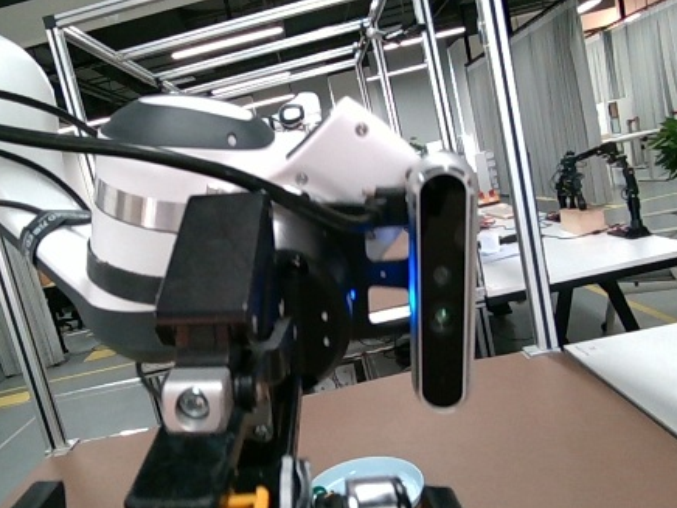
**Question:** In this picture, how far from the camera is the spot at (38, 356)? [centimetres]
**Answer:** Maybe 134.1 cm.

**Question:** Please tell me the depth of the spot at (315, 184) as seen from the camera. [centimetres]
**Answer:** Roughly 24.3 cm from the viewpoint.

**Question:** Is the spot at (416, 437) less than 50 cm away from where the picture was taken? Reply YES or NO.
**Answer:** NO

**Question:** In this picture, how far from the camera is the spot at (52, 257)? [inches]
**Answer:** Approximately 13.6 in.

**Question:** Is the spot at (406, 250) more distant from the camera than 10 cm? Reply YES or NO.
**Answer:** YES

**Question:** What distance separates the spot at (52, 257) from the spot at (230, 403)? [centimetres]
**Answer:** It's about 24.3 cm.

